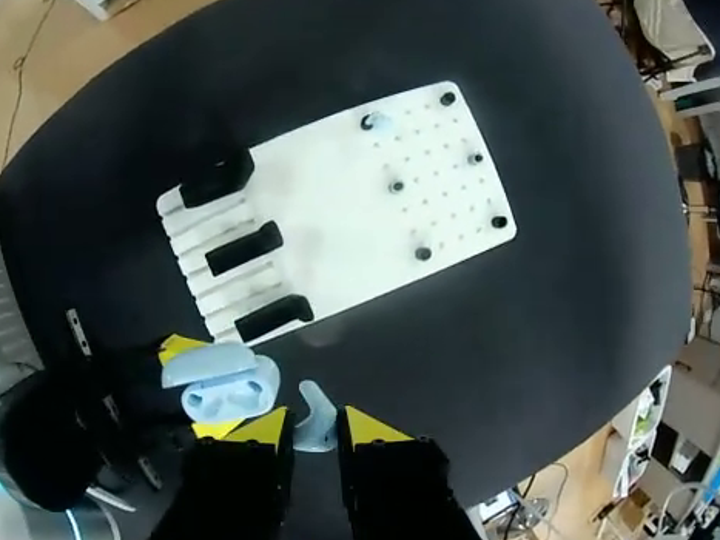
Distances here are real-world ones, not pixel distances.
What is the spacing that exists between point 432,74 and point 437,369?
28.1 centimetres

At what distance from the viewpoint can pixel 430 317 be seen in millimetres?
289

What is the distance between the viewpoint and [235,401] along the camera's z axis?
5.35 inches

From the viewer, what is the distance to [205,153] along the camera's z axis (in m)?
0.25

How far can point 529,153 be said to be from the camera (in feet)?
0.93

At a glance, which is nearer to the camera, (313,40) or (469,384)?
(313,40)

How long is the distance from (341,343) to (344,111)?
0.20 m

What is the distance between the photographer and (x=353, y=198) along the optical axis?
264 mm

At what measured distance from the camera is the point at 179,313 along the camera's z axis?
10.44 inches

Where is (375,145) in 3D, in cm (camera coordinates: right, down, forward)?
(1.4, -10.5, 26.1)

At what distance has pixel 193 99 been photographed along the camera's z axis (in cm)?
24.6

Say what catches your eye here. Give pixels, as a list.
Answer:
- earbud [315, 417]

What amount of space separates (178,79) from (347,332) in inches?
11.61

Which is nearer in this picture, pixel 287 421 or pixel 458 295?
pixel 287 421

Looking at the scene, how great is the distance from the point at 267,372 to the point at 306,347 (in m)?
0.14

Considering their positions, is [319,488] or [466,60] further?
[319,488]

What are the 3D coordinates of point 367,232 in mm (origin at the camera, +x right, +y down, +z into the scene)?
(7, -31, 269)

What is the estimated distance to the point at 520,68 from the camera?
0.895 ft
